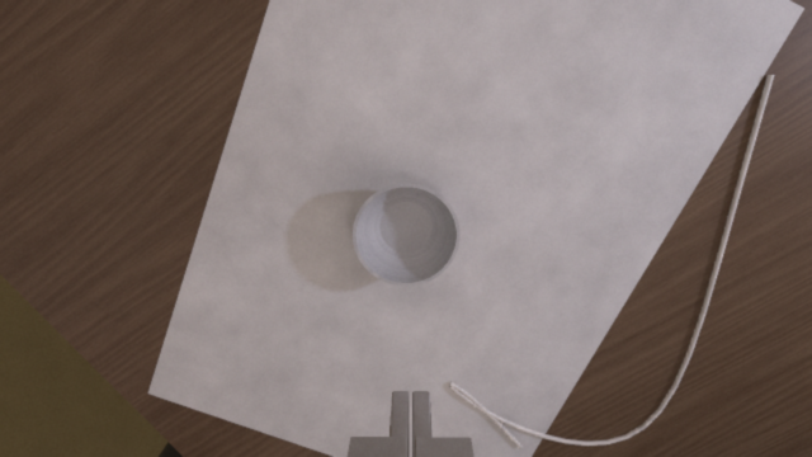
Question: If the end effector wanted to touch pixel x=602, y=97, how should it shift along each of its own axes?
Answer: Right 0.161 meters, up 0.106 meters and forward 0.264 meters

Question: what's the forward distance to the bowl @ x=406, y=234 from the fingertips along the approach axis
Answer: About 0.256 meters

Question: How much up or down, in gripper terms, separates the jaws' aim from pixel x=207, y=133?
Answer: Up 0.076 meters

